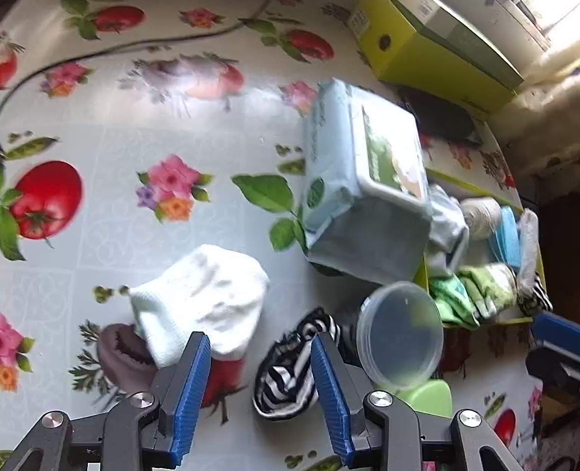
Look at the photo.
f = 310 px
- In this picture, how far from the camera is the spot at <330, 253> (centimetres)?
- about 21.4 cm
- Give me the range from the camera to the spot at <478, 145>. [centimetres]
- about 42.4 cm
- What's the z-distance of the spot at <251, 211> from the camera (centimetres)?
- about 23.8 cm
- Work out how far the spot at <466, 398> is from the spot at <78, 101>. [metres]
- about 0.487 m
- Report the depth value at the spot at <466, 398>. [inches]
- about 10.2 in
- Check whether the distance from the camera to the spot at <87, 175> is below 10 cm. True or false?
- false
